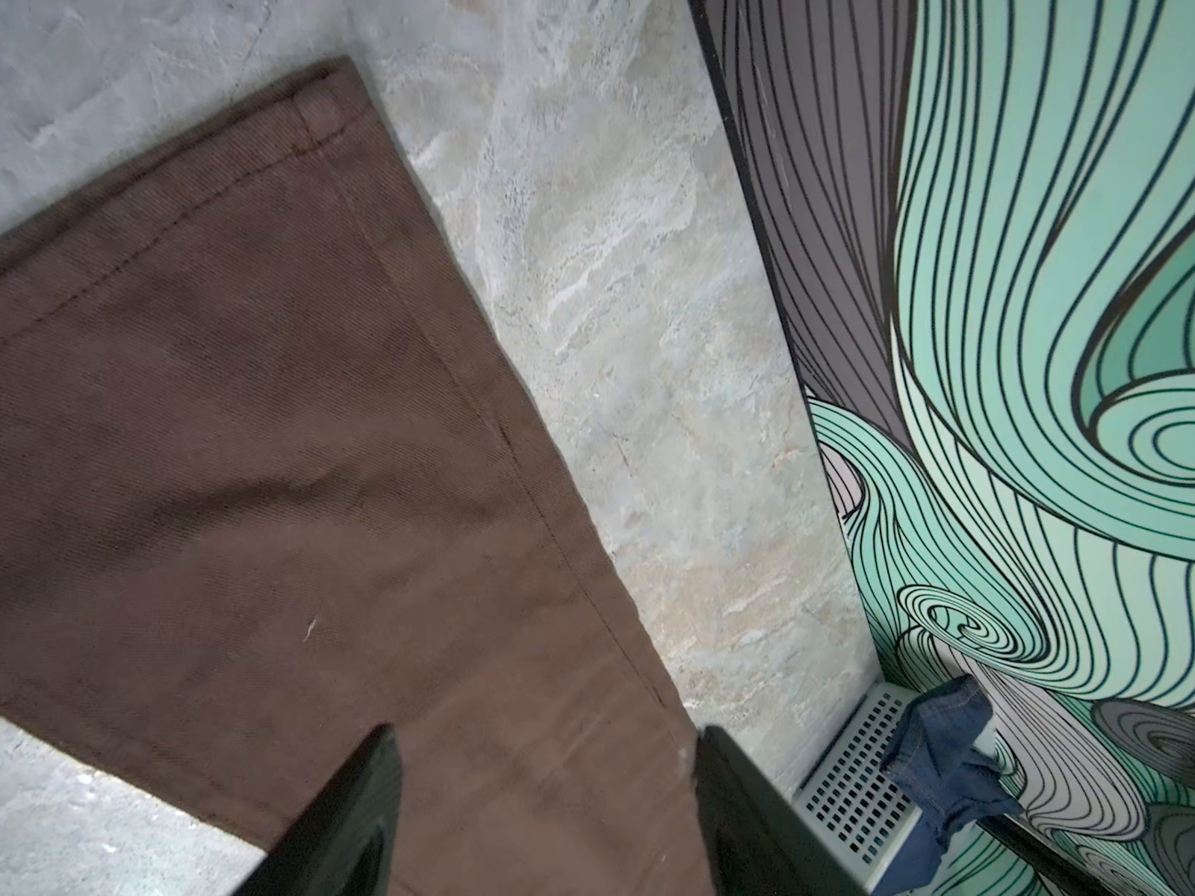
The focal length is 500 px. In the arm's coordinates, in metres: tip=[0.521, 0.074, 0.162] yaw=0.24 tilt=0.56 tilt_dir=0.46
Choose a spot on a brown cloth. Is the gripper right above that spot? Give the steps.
Brown cloth: pixel (216, 527)
Going straight down, the gripper lands at: (357, 478)
Error right in the picture ≈ -0.052 m
Error up in the picture ≈ -0.008 m
Picture right, in the arm's axes = (cos(yaw), sin(yaw)) = (cos(0.24), sin(0.24)) = (0.971, 0.238)
Picture up, in the arm's axes = (-sin(yaw), cos(yaw)) = (-0.238, 0.971)
Move = error right × picture right + error up × picture up = -0.052 × (0.971, 0.238) + (-0.008) × (-0.238, 0.971) = (-0.049, -0.020) m
Target = tip + move = (0.521, 0.074) + (-0.049, -0.020) = (0.472, 0.054) m
Length of the move = √((-0.049)² + (-0.020)²) = 0.053 m
Lined up (within 0.02 m)? 0.053 ≥ 0.02, so no
